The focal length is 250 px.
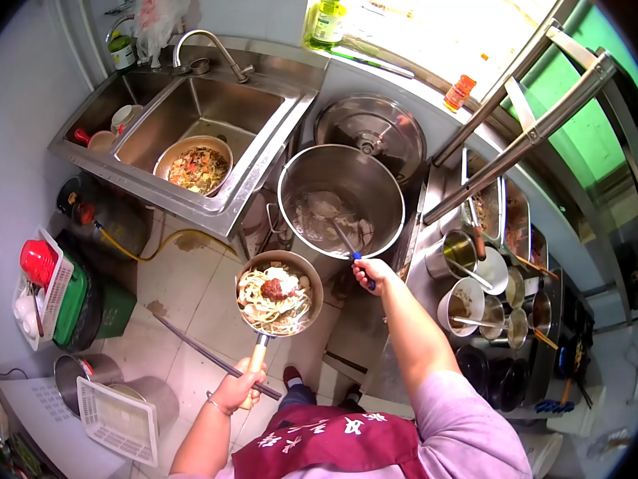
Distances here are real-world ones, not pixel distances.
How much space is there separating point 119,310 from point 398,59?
6.001 feet

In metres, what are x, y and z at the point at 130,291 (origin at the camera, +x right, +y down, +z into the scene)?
(-1.163, 0.310, 1.161)

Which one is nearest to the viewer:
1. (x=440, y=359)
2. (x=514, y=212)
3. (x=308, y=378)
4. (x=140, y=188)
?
(x=440, y=359)

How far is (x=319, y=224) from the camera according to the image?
1017 millimetres

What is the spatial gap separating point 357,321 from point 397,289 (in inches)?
21.60

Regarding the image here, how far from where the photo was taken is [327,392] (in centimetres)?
128.2

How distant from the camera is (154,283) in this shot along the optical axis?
4.075 ft

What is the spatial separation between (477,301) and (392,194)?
0.453 meters

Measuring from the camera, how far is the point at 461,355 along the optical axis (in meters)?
0.564

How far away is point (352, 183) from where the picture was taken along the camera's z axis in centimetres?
95.7

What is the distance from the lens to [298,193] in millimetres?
996

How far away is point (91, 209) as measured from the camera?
0.689 metres

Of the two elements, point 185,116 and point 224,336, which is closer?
point 185,116

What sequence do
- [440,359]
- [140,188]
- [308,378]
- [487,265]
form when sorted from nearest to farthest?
[440,359], [140,188], [487,265], [308,378]

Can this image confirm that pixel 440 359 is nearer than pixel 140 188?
Yes

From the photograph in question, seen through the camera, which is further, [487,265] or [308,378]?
[308,378]

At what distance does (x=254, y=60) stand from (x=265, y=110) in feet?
0.653

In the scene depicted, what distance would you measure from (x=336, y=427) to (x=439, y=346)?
0.218 m

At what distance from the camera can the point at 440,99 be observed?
26.28 inches

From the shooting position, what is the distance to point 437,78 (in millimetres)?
676

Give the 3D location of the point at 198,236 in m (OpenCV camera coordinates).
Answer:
(-0.731, -0.025, 1.375)

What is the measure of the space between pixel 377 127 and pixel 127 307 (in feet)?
5.760

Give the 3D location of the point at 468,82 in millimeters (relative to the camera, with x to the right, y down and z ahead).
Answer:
(474, -497, 548)
